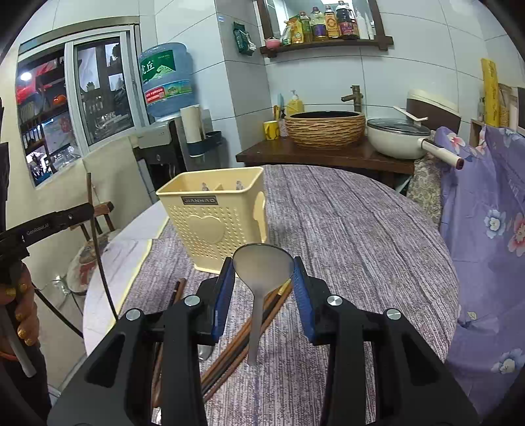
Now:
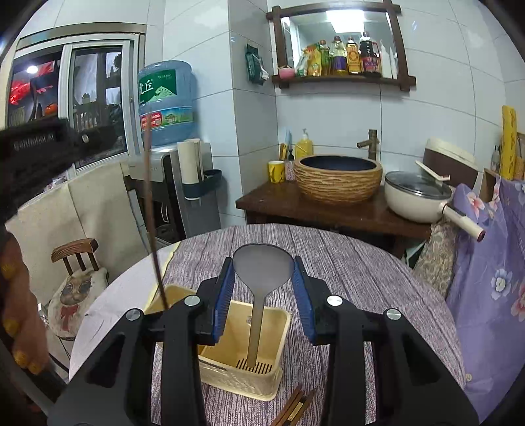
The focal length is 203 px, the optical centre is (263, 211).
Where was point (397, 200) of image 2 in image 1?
[379, 140]
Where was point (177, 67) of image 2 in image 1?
[173, 47]
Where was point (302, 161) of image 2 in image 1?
[292, 116]
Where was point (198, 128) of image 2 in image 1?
[197, 97]
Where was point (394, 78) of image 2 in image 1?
[371, 38]
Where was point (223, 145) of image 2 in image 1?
[221, 109]
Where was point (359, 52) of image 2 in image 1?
[336, 19]
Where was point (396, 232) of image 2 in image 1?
[381, 167]
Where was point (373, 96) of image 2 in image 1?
[354, 57]
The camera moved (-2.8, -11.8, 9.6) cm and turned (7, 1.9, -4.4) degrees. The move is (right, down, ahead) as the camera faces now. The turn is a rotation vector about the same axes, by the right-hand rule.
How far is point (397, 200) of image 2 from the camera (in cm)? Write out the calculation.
In image 1: (379, 140)
Lens distortion: too large to triangulate
Depth ~ 56.8 cm
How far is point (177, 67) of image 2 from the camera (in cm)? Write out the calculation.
In image 1: (173, 47)
Lens distortion: too large to triangulate
Depth ~ 61.8 cm
